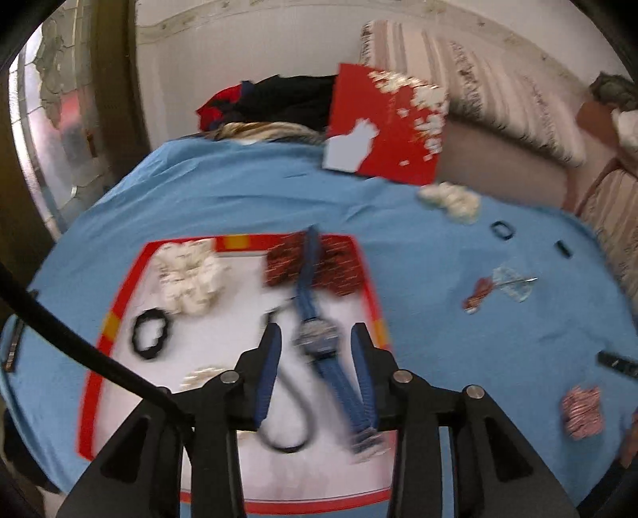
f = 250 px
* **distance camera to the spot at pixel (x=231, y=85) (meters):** 0.686
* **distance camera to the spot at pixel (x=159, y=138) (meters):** 0.814
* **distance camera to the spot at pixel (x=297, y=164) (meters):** 0.475
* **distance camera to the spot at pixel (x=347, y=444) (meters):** 0.149
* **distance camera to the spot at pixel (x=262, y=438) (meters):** 0.147
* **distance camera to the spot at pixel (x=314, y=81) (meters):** 0.584
